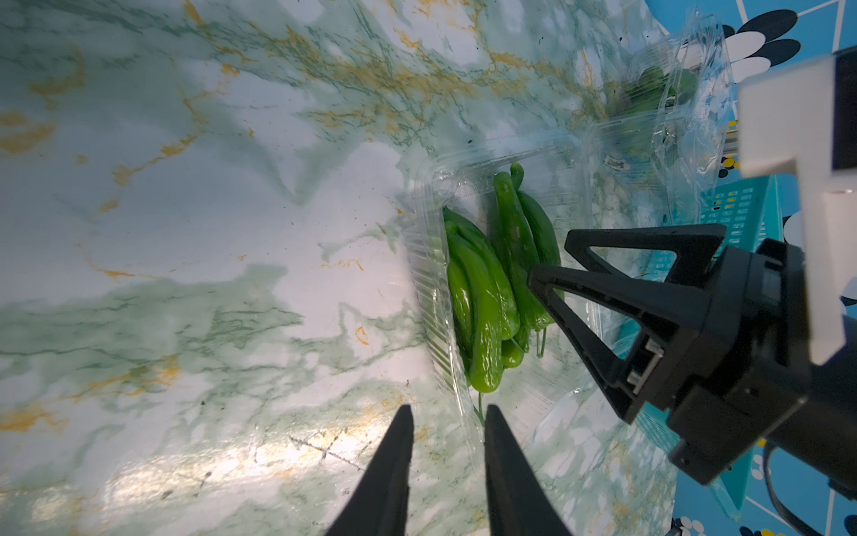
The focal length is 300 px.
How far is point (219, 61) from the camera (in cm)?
13.0
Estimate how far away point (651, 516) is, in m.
0.482
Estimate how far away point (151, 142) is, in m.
0.120
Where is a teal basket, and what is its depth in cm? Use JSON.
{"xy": [745, 203], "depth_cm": 34.9}
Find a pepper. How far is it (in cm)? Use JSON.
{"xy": [486, 362], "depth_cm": 18.2}
